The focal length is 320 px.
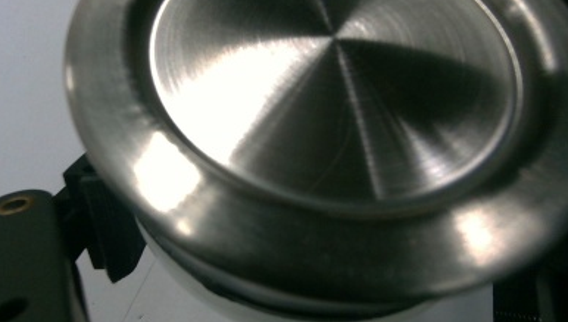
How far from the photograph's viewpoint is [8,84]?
263mm

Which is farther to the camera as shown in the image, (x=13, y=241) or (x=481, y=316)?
(x=481, y=316)

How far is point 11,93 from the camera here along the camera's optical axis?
0.258 metres

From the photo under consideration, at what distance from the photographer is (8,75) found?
0.877ft

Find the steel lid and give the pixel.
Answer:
(331,130)

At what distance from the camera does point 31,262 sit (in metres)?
0.059

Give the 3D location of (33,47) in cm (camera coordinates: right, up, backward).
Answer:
(-23.2, 10.5, -28.5)

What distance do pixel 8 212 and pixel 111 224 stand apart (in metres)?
0.022

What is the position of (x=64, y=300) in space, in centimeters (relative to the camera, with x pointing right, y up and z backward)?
(-3.7, -2.4, -5.3)

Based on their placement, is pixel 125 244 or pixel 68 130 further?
pixel 68 130

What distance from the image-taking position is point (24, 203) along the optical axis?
0.245 feet

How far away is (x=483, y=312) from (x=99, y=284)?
229 mm

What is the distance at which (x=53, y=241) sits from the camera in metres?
0.064

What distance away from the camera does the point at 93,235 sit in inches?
3.24

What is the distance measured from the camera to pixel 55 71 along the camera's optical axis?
27.2 centimetres

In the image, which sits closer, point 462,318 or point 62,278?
point 62,278
